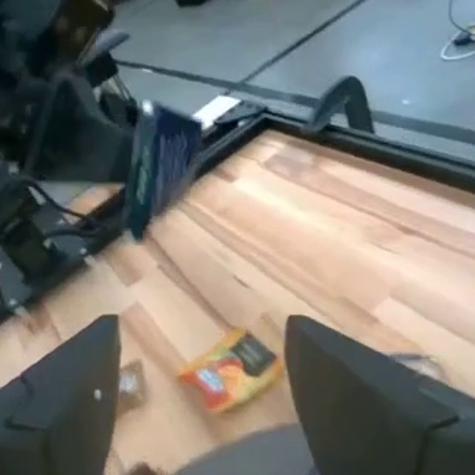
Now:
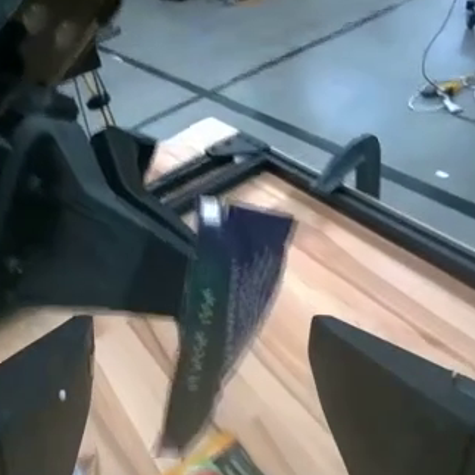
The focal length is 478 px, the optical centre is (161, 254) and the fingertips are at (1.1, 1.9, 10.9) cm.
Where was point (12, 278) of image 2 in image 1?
[48, 164]
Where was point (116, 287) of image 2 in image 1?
[105, 169]
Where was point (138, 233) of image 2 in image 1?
[118, 135]
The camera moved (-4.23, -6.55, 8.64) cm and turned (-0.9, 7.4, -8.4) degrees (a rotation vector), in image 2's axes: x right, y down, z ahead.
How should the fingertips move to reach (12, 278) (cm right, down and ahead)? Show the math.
In image 1: (48, 164)
Lens distortion: small
Corrected for the turn = (48, 164) rotated by (0.9, -7.4, 8.4) degrees = (-4, 132)
Parallax in y = 132 - 278 = -146 px
Pixels from centre = 132 - 254 = -122 px
Depth = (focal length * move down - pixels from centre * move ahead) / parallax = (478 * (-6.55) - (-122) * 8.64) / (-146) = (-3130.9 - (-1054.08)) / (-146) = -2076.82 / (-146) = 14.2 cm
Right of the camera = (x - centre x) * depth / focal length = (12 - 161) * 14.2 / 478 = -4.4 cm
Down from the camera = (y - centre y) * depth / focal length = (278 - 254) * 14.2 / 478 = 0.7 cm
Offset = (right, down, depth) - fingertips = (-4.4, 0.7, 14.2) - (1.1, 1.9, 10.9) = (-5.5, -1.2, 3.3) cm
Between the fingers? no
